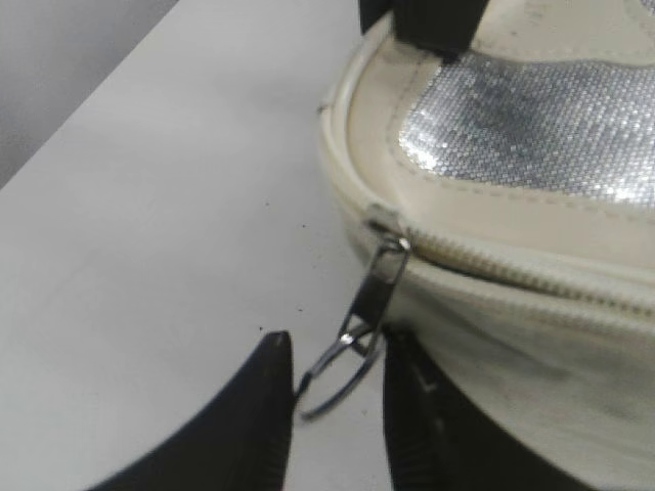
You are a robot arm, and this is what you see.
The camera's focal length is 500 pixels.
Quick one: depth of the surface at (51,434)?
approx. 22 centimeters
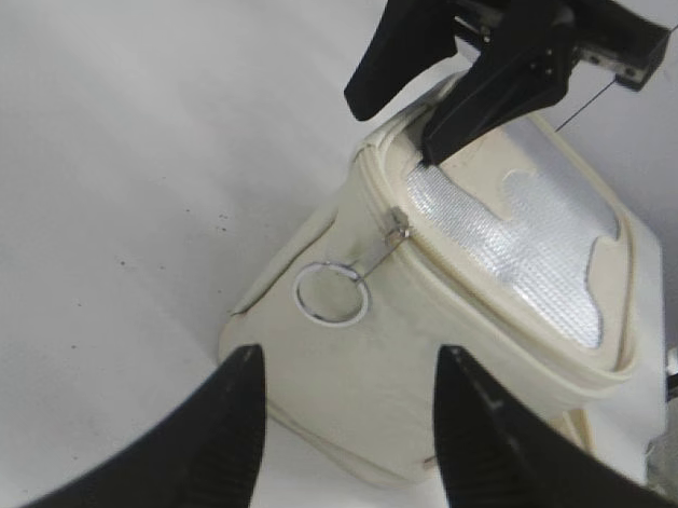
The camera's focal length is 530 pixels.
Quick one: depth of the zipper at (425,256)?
approx. 19 centimeters
